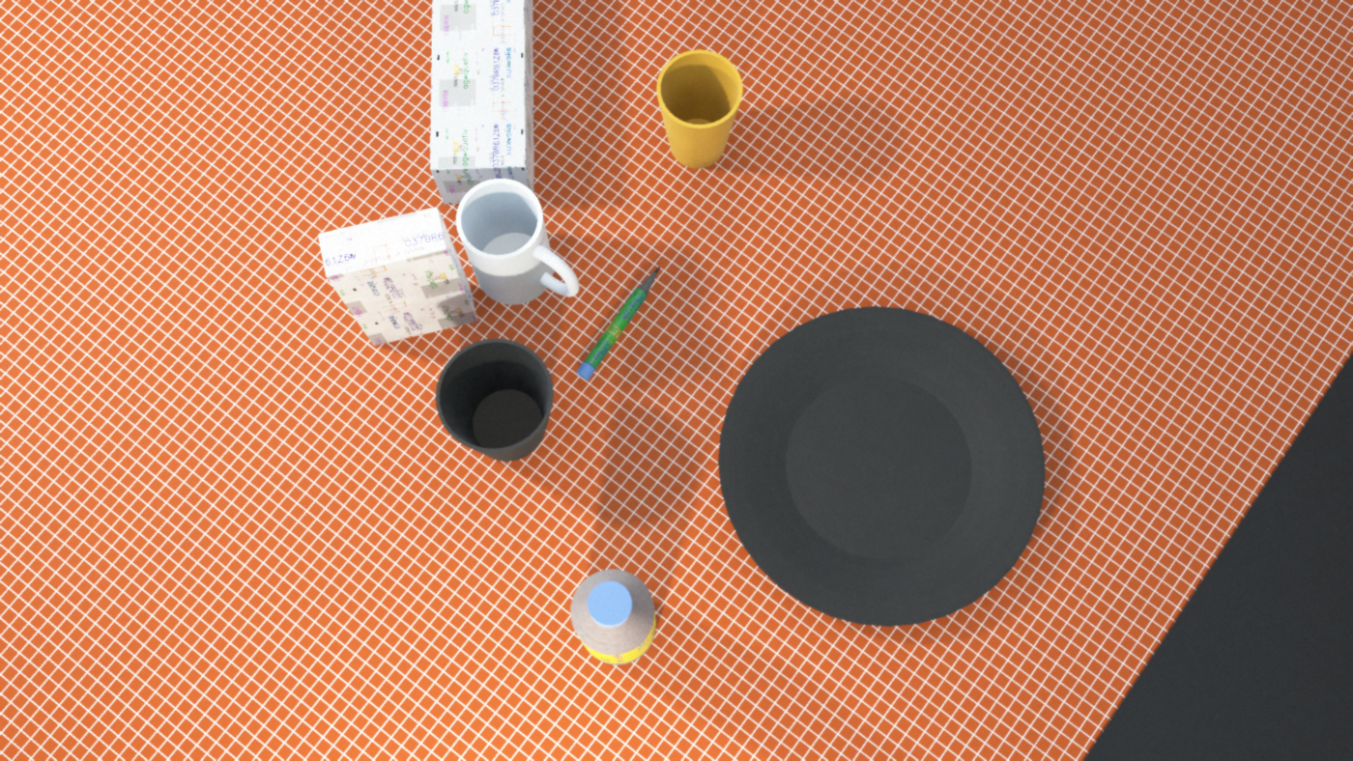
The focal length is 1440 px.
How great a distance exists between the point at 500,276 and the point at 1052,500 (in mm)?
476

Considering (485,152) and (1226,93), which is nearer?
(485,152)

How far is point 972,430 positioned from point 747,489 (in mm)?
190

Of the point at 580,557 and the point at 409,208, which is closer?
the point at 580,557

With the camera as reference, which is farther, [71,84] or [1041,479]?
[71,84]

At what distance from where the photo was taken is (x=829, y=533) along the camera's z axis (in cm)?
114.8

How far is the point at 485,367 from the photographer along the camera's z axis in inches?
44.58

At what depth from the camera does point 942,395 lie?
1177 millimetres

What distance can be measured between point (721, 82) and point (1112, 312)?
37.7 cm

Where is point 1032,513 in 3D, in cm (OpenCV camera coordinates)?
(28.1, 10.5, 113.7)

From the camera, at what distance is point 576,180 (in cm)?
123.2

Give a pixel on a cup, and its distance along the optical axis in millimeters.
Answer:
(496, 398), 1176 millimeters

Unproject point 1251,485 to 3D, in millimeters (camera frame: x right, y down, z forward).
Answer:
(463, 85, 1163)

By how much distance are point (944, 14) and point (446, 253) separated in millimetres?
521

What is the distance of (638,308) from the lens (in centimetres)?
119.4

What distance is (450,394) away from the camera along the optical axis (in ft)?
3.65

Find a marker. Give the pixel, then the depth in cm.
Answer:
[616,327], 118.4 cm

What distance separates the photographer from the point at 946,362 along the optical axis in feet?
3.86

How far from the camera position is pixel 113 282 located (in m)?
1.21
